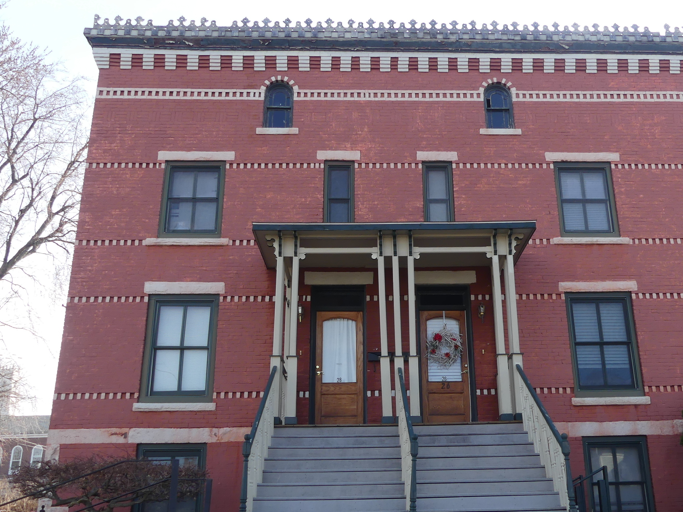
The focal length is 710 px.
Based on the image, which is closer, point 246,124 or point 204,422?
point 204,422

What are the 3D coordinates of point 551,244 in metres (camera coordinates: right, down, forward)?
(4.21, -0.23, 13.95)

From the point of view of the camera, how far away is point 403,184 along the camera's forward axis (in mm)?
14709

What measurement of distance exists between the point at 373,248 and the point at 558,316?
393 centimetres

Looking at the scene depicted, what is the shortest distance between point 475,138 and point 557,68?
2609mm

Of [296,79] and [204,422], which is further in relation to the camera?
[296,79]

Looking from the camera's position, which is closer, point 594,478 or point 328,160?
point 594,478

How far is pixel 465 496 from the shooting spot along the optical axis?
961 cm

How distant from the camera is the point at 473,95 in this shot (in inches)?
608

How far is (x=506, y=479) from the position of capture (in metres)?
10.0

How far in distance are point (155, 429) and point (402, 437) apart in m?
4.85

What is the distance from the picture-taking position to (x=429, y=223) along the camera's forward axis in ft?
40.3

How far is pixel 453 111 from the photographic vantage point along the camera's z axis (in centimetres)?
1532

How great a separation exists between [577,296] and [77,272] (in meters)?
9.76

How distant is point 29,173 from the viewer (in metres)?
29.2

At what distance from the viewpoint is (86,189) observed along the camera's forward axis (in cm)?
1484

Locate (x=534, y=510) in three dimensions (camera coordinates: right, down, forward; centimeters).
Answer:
(260, 343, 927)

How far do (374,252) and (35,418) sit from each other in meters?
53.4

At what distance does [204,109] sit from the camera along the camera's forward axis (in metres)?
15.4

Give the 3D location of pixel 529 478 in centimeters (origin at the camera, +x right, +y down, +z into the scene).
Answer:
(272, 322, 999)

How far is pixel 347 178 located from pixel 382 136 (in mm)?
1203
